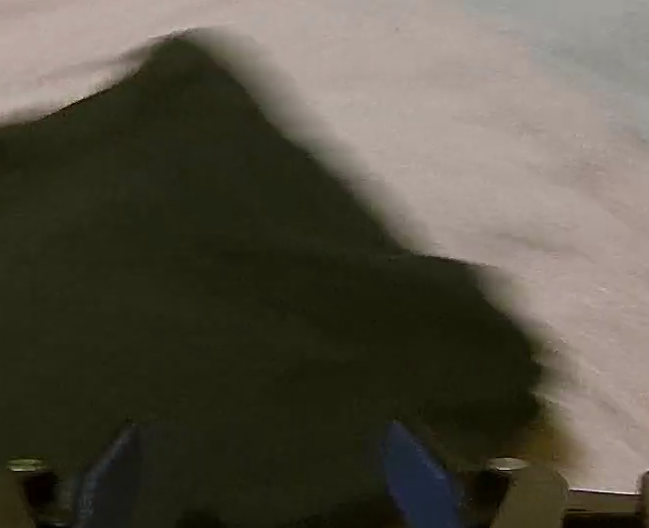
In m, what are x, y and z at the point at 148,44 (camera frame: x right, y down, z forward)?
(-0.102, -0.129, 0.407)

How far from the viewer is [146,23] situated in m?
0.422

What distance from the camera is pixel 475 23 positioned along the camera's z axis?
1.183 ft

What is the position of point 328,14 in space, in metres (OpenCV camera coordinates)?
(0.004, -0.137, 0.388)

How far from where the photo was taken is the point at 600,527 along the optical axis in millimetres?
86

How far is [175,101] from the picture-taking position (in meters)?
0.360

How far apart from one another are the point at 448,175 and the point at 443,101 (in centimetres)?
4.6

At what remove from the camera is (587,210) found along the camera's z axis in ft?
0.938

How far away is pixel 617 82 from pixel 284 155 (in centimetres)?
16.2

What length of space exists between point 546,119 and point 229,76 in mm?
160

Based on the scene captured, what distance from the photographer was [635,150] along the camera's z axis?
297 millimetres

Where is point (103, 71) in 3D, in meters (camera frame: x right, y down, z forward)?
(-0.127, -0.112, 0.402)

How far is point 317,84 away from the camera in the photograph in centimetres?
35.6

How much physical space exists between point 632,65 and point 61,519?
32.6 centimetres

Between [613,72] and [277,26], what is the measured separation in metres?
0.183

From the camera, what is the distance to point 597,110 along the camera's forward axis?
1.027 feet

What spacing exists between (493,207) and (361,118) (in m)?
0.080

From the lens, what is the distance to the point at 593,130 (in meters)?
0.307
